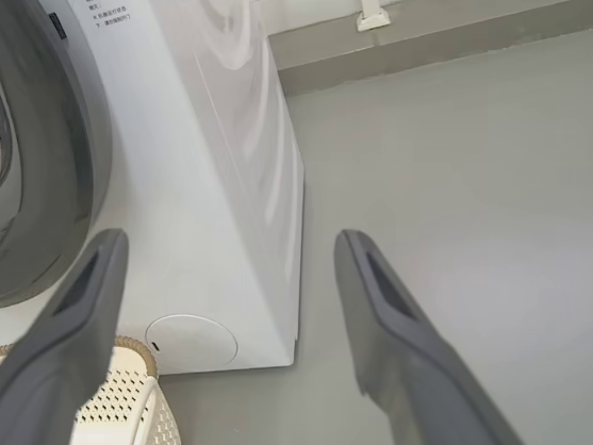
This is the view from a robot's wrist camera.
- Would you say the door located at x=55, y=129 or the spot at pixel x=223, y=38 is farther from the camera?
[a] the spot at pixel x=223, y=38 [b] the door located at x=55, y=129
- a
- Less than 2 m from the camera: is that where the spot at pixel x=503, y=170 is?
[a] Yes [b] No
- a
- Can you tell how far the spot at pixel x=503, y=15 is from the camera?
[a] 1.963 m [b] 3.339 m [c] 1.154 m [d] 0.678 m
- c
